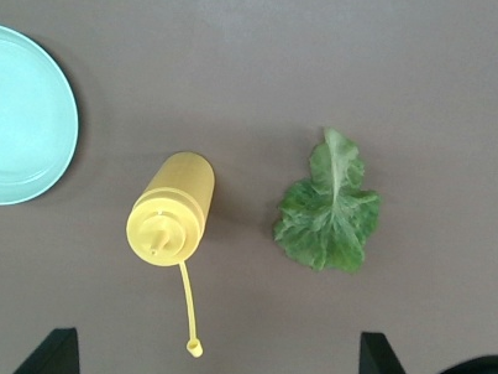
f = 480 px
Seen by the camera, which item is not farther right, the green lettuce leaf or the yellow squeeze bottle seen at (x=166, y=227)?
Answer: the yellow squeeze bottle
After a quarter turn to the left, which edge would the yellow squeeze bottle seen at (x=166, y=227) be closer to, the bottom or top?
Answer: bottom
